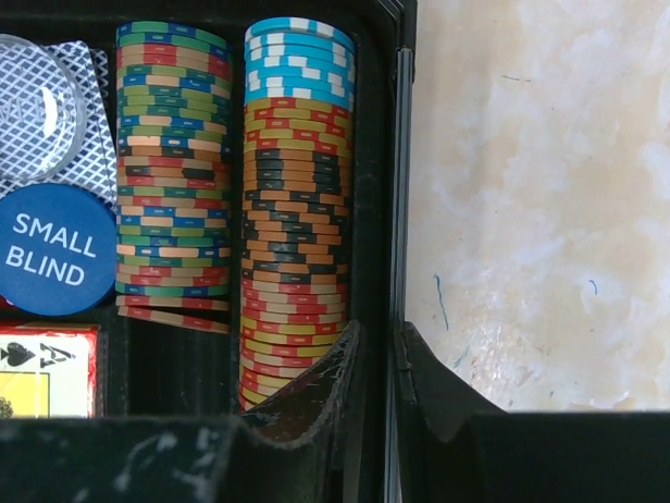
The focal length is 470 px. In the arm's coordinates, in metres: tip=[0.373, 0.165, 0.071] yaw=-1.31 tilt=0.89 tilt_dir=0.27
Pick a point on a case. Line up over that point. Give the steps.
Case: at (381, 132)
Where the gripper would land: (384, 314)
Error right in the picture ≈ -0.001 m
Error up in the picture ≈ 0.067 m
Picture right, in the arm's axes = (cos(yaw), sin(yaw)) = (cos(-1.31), sin(-1.31)) = (0.258, -0.966)
Picture up, in the arm's axes = (-sin(yaw), cos(yaw)) = (0.966, 0.258)
Move = error right · picture right + error up · picture up = -0.001 · (0.258, -0.966) + 0.067 · (0.966, 0.258) = (0.064, 0.018) m
New position = tip + move = (0.373, 0.165) + (0.064, 0.018) = (0.437, 0.183) m
Length of the move = √(0.064² + 0.018²) = 0.066 m
Lined up already (within 0.02 m)? 0.066 ≥ 0.02, so no
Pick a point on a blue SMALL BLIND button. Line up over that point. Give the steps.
Blue SMALL BLIND button: at (47, 248)
Where the gripper would land: (384, 314)
Error right in the picture ≈ -0.123 m
Error up in the picture ≈ 0.025 m
Picture right, in the arm's axes = (cos(yaw), sin(yaw)) = (cos(-1.31), sin(-1.31)) = (0.258, -0.966)
Picture up, in the arm's axes = (-sin(yaw), cos(yaw)) = (0.966, 0.258)
Move = error right · picture right + error up · picture up = -0.123 · (0.258, -0.966) + 0.025 · (0.966, 0.258) = (-0.008, 0.125) m
New position = tip + move = (0.373, 0.165) + (-0.008, 0.125) = (0.365, 0.290) m
Length of the move = √((-0.008)² + 0.125²) = 0.125 m
Lined up already (within 0.02 m)? 0.125 ≥ 0.02, so no
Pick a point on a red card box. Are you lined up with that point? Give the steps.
Red card box: at (9, 375)
Where the gripper would land: (384, 314)
Error right in the picture ≈ -0.140 m
Error up in the picture ≈ -0.022 m
Picture right, in the arm's axes = (cos(yaw), sin(yaw)) = (cos(-1.31), sin(-1.31)) = (0.258, -0.966)
Picture up, in the arm's axes = (-sin(yaw), cos(yaw)) = (0.966, 0.258)
Move = error right · picture right + error up · picture up = -0.140 · (0.258, -0.966) + (-0.022) · (0.966, 0.258) = (-0.057, 0.130) m
New position = tip + move = (0.373, 0.165) + (-0.057, 0.130) = (0.316, 0.295) m
Length of the move = √((-0.057)² + 0.130²) = 0.142 m
Lined up (within 0.02 m)? 0.142 ≥ 0.02, so no
